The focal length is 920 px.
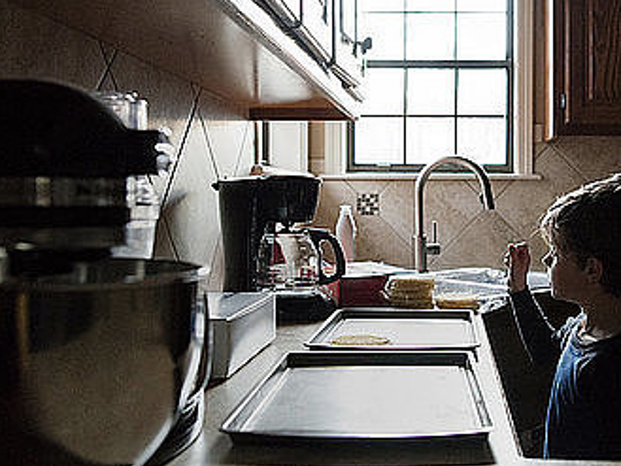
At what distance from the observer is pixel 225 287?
202 cm

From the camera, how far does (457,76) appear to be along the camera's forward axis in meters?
3.92

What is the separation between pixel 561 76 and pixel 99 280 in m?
2.87

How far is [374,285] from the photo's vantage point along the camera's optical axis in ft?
7.50

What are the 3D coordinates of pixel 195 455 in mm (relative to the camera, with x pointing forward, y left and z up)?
(970, 118, -230)

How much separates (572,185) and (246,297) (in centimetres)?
243

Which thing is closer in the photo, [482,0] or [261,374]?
[261,374]

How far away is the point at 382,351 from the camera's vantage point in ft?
4.91

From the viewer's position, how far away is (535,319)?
2.12 metres

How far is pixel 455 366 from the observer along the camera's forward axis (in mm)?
1456

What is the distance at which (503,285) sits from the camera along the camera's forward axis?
3.01m

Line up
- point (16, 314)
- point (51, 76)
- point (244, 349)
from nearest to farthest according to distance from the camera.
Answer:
point (16, 314) < point (51, 76) < point (244, 349)

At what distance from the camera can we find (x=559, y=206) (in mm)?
2015

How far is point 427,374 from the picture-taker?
1.40 meters

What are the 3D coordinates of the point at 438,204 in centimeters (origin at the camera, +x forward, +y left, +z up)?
(378, -53, 12)

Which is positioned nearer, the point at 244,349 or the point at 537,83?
the point at 244,349

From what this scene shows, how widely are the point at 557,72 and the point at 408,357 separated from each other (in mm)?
2163

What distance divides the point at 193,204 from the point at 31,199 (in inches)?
54.2

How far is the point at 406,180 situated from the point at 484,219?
1.19 ft

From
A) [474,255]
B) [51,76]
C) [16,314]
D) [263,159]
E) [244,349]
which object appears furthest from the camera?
[474,255]

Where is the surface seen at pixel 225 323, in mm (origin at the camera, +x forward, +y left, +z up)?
(1336, 120, -129)

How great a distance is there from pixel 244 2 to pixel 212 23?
0.15m
